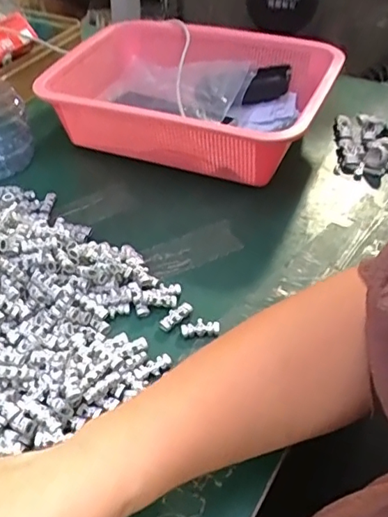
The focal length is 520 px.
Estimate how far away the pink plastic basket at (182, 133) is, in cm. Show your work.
Opposite edges: (47, 69), (309, 128)
Actual size: about 31.4 cm
Apparent size = sqrt((309 - 47)^2 + (128 - 69)^2) = 269 px
Depth = focal length * actual size / apparent size = 520 * 31.4 / 269 = 60.7 cm
